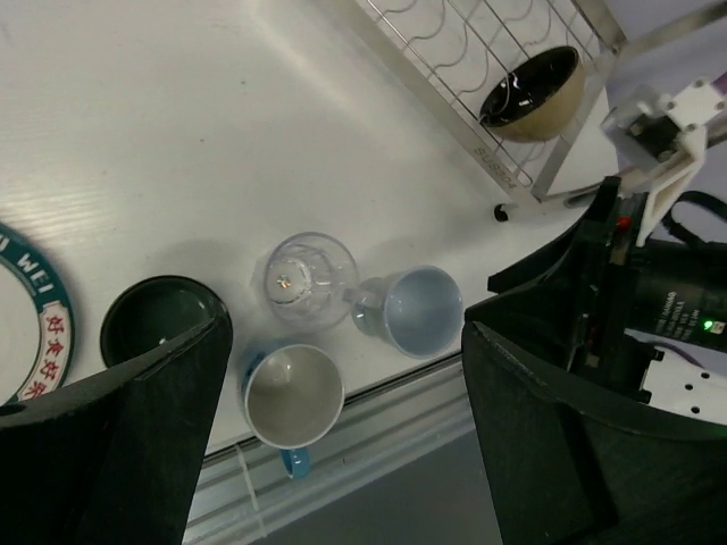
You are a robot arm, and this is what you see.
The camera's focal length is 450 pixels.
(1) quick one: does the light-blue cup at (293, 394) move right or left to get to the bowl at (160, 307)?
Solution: Left
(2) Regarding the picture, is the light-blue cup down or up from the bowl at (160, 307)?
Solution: Down
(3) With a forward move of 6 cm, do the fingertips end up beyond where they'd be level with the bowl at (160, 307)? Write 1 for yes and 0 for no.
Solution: 0
